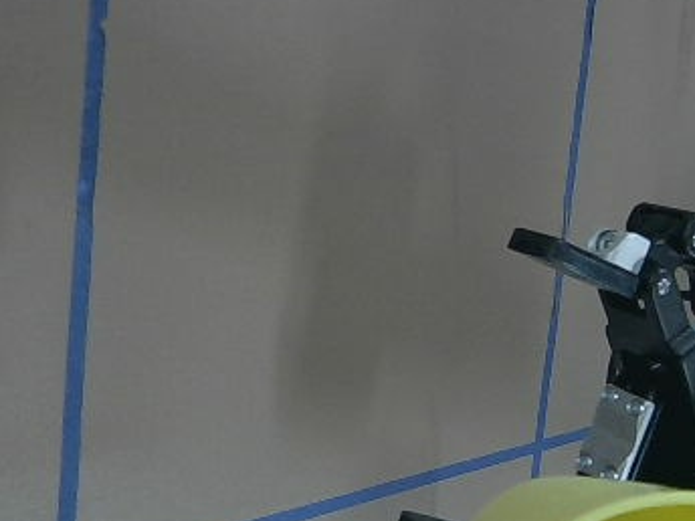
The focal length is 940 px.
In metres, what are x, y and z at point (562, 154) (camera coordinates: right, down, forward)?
(0.165, -0.082, 0.714)

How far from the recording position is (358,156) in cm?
58.7

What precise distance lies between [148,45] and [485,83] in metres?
0.26

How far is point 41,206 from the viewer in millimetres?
467

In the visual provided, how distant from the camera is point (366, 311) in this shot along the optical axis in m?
0.62

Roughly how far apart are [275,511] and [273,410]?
6.7 cm

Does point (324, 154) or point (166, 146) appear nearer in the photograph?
point (166, 146)

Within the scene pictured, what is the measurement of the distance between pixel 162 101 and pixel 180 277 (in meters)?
0.10

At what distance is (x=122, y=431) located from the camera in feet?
1.70

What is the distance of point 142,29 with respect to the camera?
0.48m

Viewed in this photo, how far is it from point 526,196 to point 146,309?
1.025 ft

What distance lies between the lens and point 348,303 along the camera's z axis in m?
0.61

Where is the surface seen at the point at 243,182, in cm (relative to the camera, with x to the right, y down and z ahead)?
(-5.9, -4.5, 53.8)

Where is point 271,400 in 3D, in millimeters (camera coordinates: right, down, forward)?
(-46, 86, 581)

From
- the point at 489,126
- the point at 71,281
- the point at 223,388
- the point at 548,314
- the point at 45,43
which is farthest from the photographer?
the point at 548,314

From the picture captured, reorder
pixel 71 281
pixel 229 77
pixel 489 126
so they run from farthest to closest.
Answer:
pixel 489 126 > pixel 229 77 > pixel 71 281

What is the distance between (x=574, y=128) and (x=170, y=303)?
35.8cm

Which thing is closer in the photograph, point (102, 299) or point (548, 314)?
point (102, 299)

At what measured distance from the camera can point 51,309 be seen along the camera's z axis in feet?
1.58

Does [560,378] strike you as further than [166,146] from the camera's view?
Yes

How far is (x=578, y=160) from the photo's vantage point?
2.388ft

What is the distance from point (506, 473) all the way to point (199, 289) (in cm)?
33.1

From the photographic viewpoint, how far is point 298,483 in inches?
23.89
